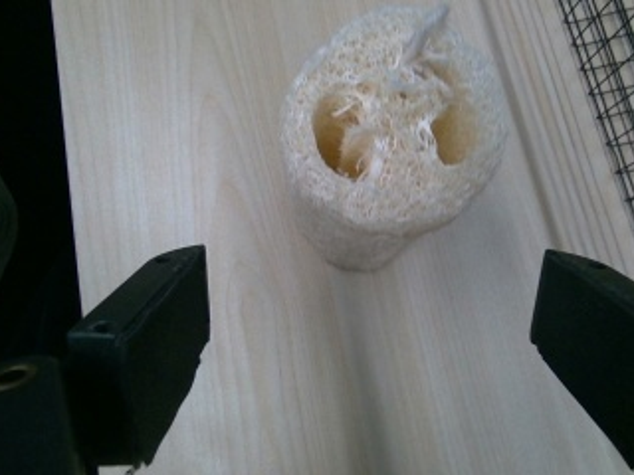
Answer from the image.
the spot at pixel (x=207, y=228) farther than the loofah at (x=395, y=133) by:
8 centimeters
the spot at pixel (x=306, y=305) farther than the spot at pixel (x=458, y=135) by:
7 centimeters
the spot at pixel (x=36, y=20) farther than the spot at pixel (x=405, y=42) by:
21 centimeters
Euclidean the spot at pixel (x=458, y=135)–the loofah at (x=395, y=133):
2 centimeters
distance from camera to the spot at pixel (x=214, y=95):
20 centimeters
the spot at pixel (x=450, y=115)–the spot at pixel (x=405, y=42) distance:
2 centimeters
